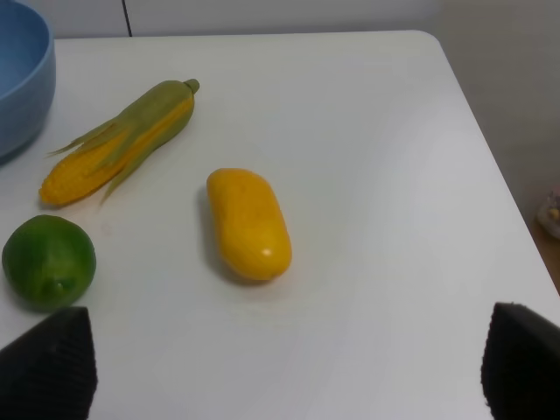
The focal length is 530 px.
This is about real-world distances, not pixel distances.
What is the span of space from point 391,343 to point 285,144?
9.40 inches

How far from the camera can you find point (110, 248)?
457 mm

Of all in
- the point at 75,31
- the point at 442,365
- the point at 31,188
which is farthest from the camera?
the point at 75,31

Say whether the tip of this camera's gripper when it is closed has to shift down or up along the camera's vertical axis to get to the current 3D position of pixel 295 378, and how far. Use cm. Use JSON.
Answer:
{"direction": "down", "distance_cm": 8.8}

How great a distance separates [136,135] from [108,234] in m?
0.098

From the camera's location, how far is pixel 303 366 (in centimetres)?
38.6

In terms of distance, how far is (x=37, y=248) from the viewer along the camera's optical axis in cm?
39.4

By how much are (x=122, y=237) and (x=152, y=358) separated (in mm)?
122

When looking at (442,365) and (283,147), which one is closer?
(442,365)

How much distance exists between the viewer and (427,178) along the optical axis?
1.694 ft

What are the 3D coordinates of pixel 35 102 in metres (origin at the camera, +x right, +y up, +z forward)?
(-0.215, 0.098, 0.473)

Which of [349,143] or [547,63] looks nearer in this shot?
[349,143]

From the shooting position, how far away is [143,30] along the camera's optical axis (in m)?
0.676

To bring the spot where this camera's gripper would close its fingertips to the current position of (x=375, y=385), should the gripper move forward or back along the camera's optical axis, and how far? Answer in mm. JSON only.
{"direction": "forward", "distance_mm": 258}

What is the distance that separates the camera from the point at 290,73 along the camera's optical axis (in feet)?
2.072

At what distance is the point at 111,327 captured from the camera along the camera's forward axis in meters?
0.409

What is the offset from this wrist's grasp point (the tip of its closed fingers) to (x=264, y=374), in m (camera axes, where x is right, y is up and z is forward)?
(-0.014, -0.085, 0.263)

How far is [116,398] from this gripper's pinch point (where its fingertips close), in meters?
0.295

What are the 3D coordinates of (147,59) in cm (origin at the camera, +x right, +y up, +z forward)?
(-15.9, 18.7, 64.7)

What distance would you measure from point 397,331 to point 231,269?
0.143 metres

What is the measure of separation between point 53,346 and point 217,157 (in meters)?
0.442

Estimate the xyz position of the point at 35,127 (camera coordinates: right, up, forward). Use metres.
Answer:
(-0.230, 0.082, 0.505)

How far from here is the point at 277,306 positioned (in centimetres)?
42.0

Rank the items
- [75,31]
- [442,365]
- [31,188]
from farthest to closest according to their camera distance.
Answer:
1. [75,31]
2. [31,188]
3. [442,365]

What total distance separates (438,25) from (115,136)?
46.2cm

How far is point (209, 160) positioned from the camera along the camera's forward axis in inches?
20.90
